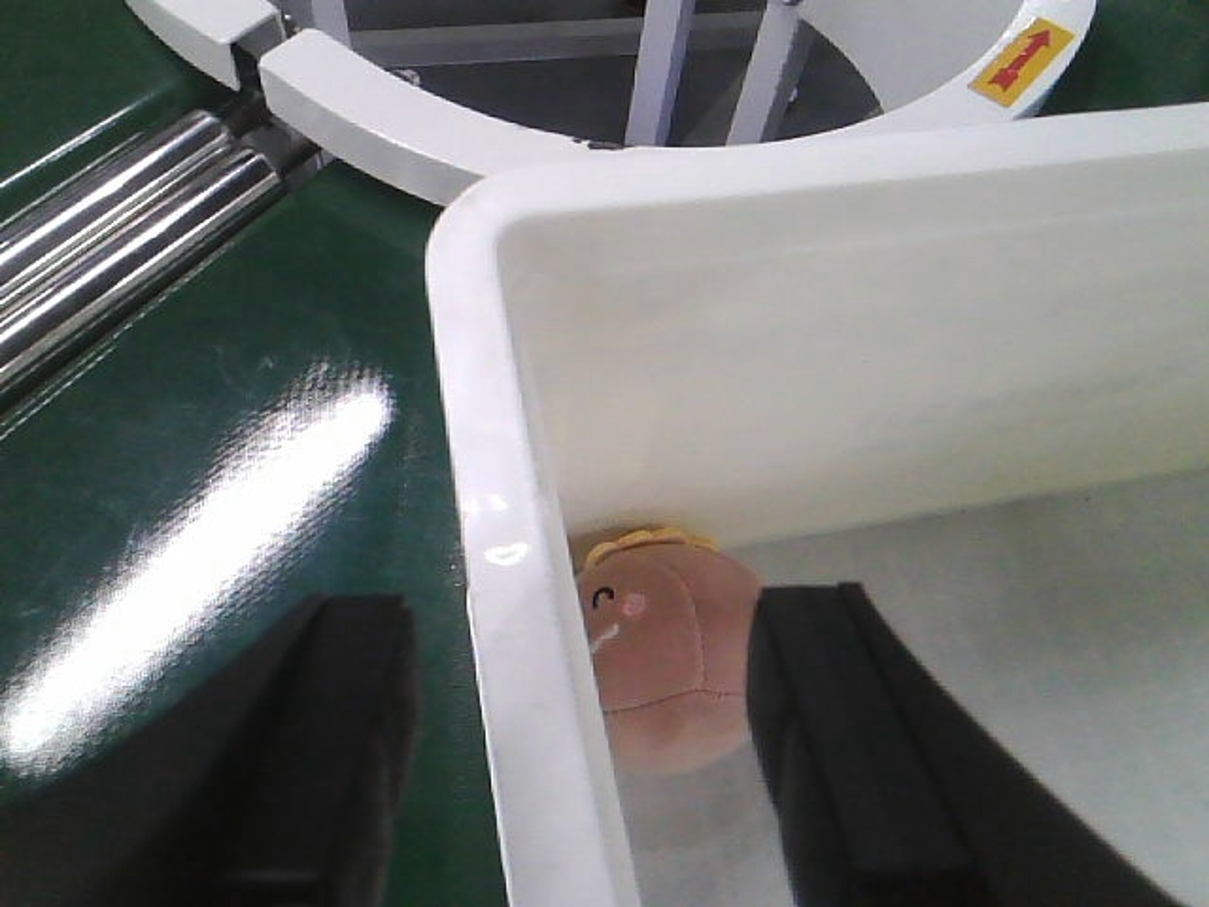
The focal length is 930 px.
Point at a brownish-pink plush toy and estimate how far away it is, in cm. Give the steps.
Pixel: (669, 603)
Endpoints: (658, 531), (704, 763)
Size in the image = √((704 − 658)² + (763 − 531)²) = 237 px
Actual size ≈ 8.1 cm
Depth = focal length × actual size / size in the image = 930 × 8.1 / 237 = 31.8 cm
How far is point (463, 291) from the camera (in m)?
0.187
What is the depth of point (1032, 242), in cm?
24.0
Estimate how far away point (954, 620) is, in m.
0.391
